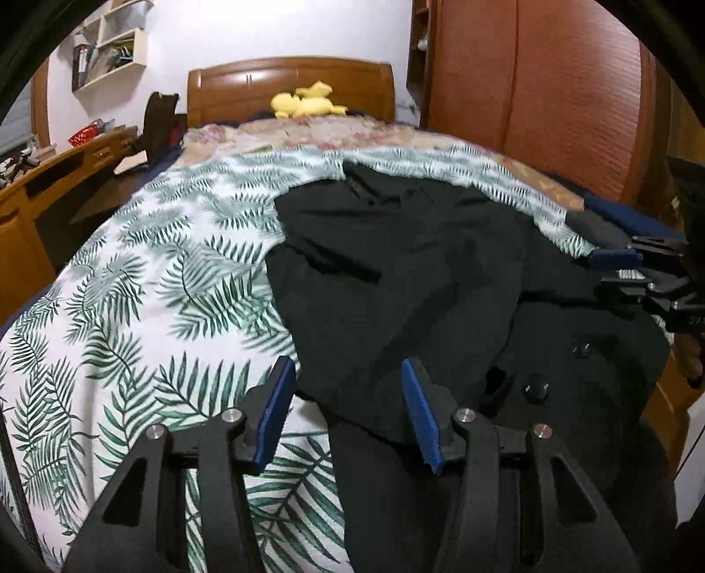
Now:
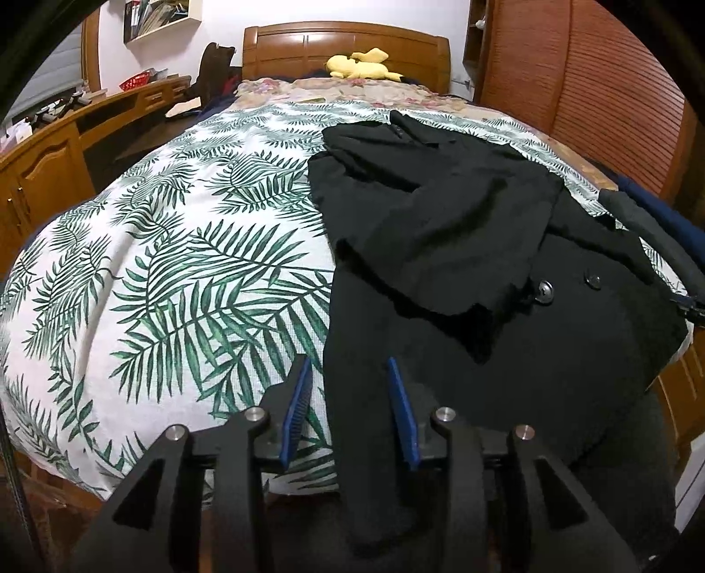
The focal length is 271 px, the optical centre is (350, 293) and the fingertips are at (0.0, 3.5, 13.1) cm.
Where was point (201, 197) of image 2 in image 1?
[154, 309]
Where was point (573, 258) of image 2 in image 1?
[555, 325]
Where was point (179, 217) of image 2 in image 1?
[136, 344]
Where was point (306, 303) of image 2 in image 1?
[311, 486]
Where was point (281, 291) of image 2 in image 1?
[280, 473]
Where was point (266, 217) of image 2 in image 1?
[232, 346]
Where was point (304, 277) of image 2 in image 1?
[298, 449]
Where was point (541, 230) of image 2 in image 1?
[515, 300]
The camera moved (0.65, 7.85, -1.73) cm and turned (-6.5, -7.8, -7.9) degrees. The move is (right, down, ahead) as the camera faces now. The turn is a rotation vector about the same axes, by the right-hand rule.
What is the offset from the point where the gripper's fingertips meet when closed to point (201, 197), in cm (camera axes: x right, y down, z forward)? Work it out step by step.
Same point in image 1: (154, 309)
Lens distortion: too large to triangulate
Depth by eye ≈ 26.7 cm
Right of the camera ≈ -17.4 cm
Down from the camera ≈ -11.2 cm
Offset = (right, down, depth) − fingertips = (-17.4, -11.2, 26.7) − (0.0, 3.5, 13.1) = (-17.4, -14.7, 13.6) cm
Between the fingers? no
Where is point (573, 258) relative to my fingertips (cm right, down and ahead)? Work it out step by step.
Same point in image 1: (555, 325)
Lens distortion: too large to triangulate
Depth by eye ≈ 20.4 cm
Right of the camera ≈ 22.5 cm
Down from the camera ≈ -3.5 cm
Offset = (right, down, depth) − fingertips = (22.5, -3.5, 20.4) − (0.0, 3.5, 13.1) = (22.5, -7.0, 7.3) cm
Between the fingers? no
